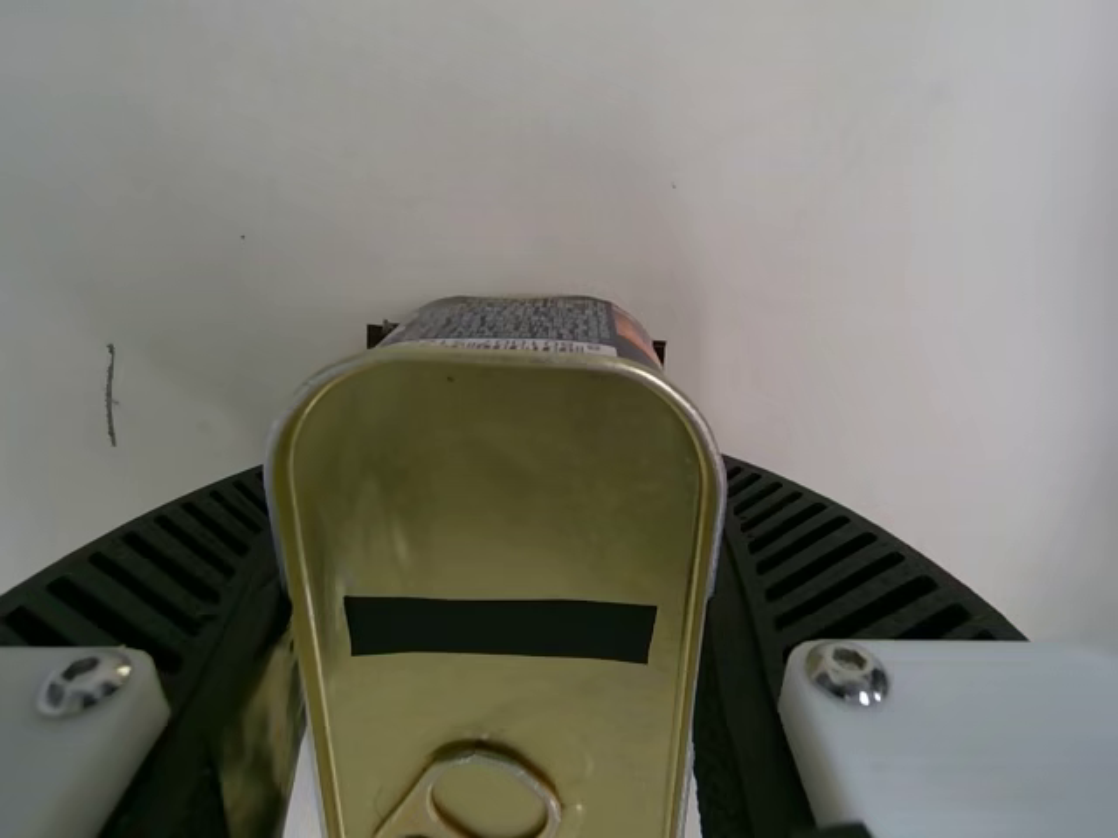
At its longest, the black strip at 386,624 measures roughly 1.7 inches.
